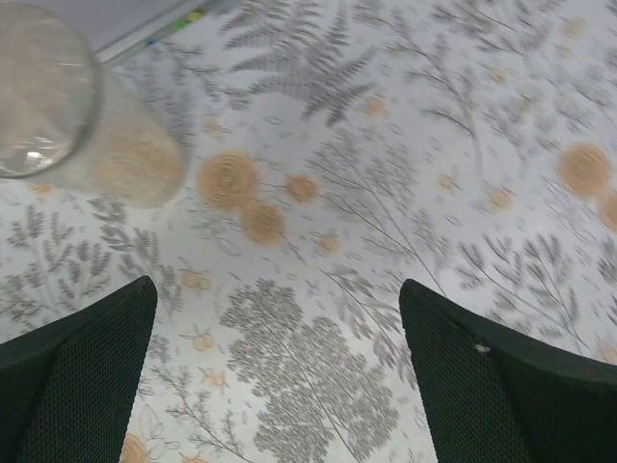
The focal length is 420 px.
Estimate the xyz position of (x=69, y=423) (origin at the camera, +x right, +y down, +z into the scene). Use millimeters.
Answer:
(-52, 42, 86)

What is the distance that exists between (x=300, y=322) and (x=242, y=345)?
1.80 inches

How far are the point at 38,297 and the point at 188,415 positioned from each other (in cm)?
14.3

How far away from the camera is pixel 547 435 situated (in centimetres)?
6.9

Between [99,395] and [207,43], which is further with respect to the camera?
[207,43]

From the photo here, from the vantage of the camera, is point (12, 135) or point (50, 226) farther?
point (50, 226)

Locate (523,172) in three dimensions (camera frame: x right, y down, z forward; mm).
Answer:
(159, -44, 315)

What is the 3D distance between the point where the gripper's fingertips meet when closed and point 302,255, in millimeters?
158

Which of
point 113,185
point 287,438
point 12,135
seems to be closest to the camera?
point 12,135

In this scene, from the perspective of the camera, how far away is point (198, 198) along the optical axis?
1.002 feet

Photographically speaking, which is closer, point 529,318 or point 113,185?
point 113,185

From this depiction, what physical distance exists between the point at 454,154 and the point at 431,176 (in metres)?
0.024

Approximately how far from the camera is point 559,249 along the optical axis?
0.314m

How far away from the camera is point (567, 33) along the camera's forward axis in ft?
1.055

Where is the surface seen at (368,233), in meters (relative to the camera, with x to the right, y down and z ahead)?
(0.044, 0.002, 0.309)

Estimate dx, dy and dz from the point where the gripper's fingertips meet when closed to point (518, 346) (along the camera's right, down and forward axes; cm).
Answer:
(5.5, 0.4, -5.9)

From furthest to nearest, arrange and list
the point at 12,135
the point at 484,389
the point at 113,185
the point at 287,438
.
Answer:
the point at 287,438
the point at 113,185
the point at 12,135
the point at 484,389

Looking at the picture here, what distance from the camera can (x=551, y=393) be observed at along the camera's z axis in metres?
0.068

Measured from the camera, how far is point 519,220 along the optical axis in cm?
31.4

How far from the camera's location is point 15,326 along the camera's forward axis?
0.970ft

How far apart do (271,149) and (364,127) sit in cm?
7.2

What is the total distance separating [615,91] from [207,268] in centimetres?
33.2

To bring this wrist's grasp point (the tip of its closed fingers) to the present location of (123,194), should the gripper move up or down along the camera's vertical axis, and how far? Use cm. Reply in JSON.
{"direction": "up", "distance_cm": 4.2}

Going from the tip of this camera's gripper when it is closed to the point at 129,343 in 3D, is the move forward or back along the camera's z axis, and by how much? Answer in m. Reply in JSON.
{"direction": "back", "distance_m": 0.028}

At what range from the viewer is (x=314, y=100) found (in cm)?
31.2

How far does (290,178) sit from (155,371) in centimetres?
17.4

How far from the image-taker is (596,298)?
0.313 m
